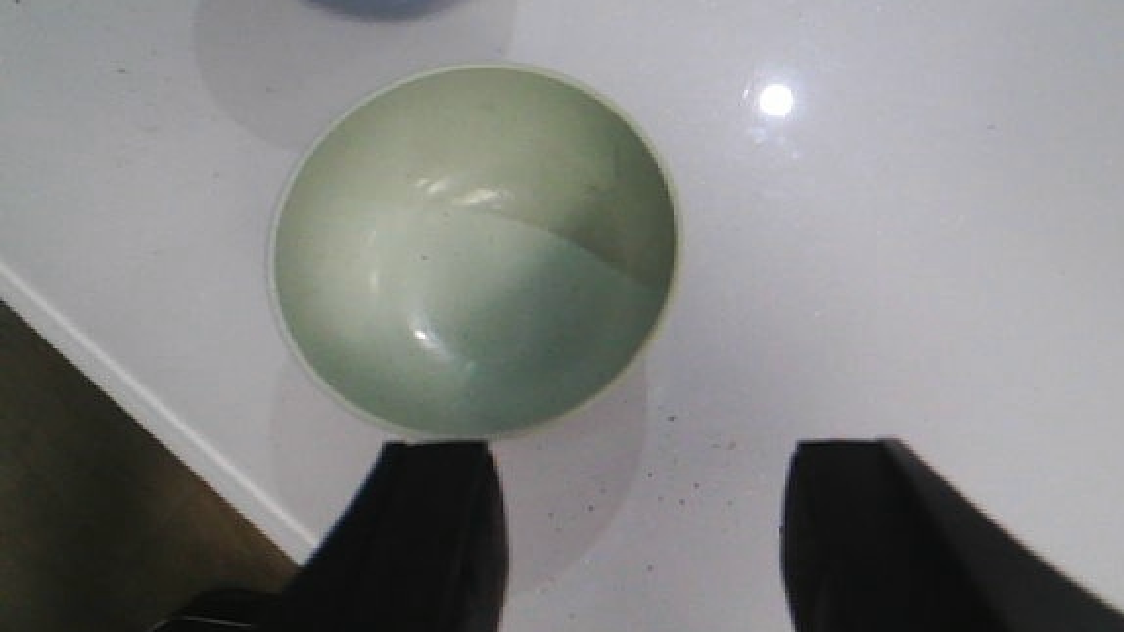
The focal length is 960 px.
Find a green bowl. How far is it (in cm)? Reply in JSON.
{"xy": [472, 249], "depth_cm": 35.1}
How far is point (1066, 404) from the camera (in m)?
0.351
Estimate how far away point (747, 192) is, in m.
0.381
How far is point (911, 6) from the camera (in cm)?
41.5
